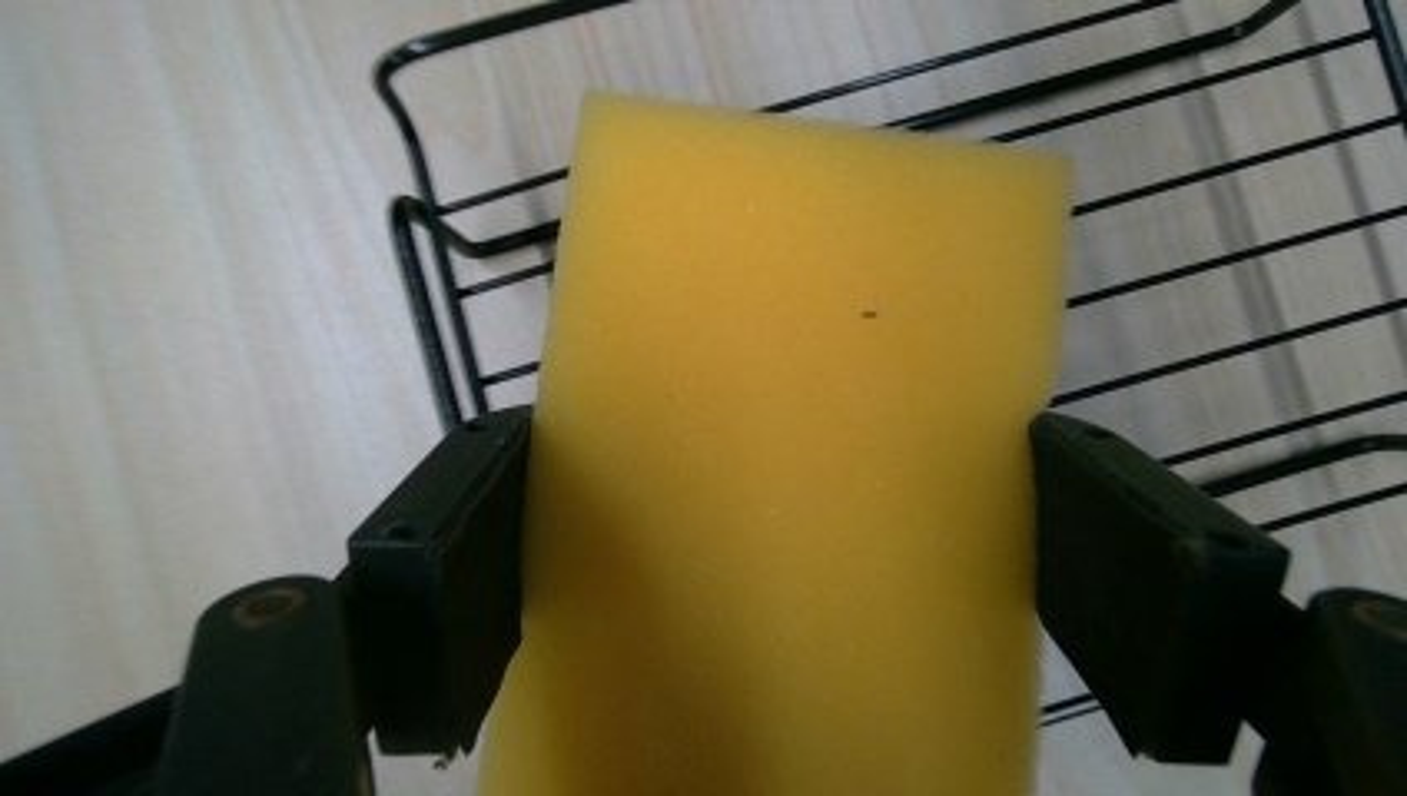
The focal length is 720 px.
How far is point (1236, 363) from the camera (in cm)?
17.4
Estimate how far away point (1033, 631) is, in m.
0.08
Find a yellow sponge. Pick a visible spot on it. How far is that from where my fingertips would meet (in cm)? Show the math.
Where the fingertips would meet: pixel (759, 439), depth ≈ 11.2 cm
Yellow sponge: pixel (798, 359), depth ≈ 7.8 cm
Forward = object depth − fingertip depth = 7.8 − 11.2 = -3.4 cm
Right of the fingertips ≈ 0.2 cm
Down from the fingertips ≈ -1.1 cm
Distance = √(forward² + right² + down²) = √((-3.4)² + 0.2² + (-1.1)²) = 3.6 cm
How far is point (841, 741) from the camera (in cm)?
7.7
